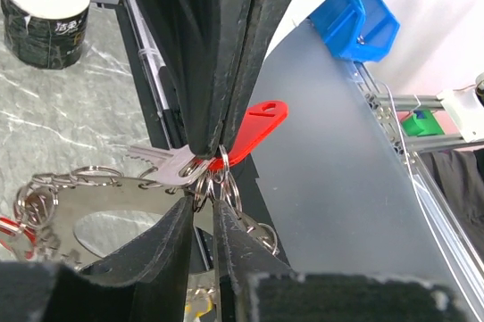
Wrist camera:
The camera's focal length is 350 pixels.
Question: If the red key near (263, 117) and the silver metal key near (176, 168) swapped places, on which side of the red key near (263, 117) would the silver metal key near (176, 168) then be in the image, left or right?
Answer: right

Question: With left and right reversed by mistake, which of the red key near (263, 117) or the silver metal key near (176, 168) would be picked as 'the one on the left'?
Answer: the red key

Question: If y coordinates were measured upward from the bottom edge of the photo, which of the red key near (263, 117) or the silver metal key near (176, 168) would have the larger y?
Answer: the red key

